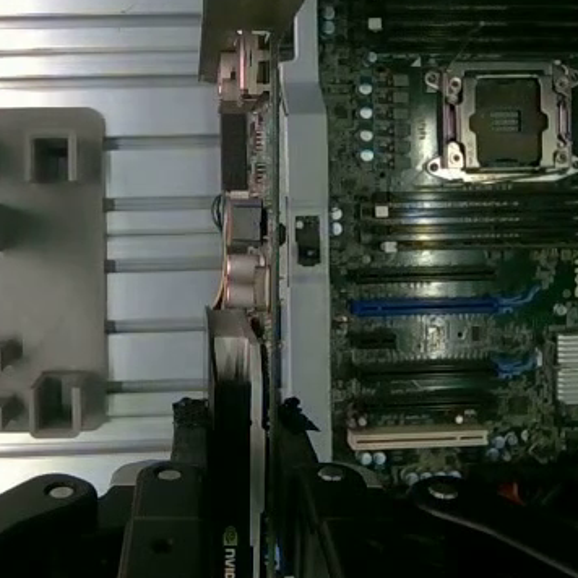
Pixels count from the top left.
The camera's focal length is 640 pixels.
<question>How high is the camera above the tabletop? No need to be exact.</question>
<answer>42 cm</answer>
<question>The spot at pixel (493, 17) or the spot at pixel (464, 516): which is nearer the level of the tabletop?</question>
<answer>The spot at pixel (493, 17)</answer>
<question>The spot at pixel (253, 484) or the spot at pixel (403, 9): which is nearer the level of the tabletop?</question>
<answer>The spot at pixel (403, 9)</answer>
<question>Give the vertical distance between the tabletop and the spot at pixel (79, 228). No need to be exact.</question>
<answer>0 cm</answer>
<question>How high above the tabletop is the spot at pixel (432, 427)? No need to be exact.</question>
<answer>2 cm</answer>
